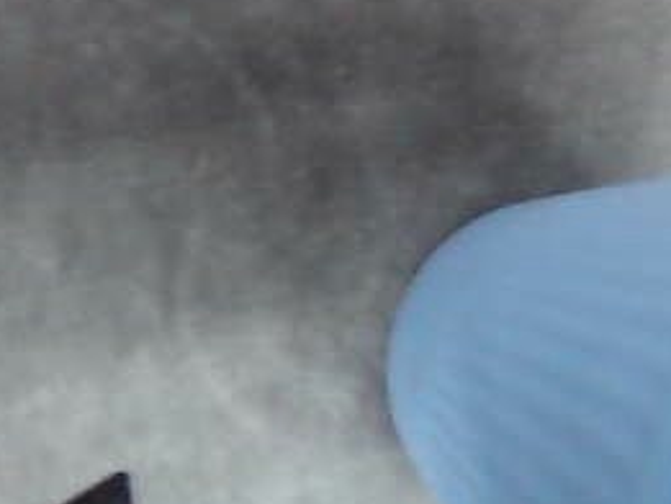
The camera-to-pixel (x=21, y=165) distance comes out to 17.9 centimeters.
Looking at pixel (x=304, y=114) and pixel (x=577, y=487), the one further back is pixel (x=304, y=114).
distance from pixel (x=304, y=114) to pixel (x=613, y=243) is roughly 7.6 centimeters
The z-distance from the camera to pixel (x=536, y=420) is 11.6 centimeters.
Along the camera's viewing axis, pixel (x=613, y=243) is 12.4 centimeters out.
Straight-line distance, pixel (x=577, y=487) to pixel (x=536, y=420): 1.5 centimeters.
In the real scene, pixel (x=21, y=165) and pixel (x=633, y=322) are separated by 10.6 centimeters, point to point.
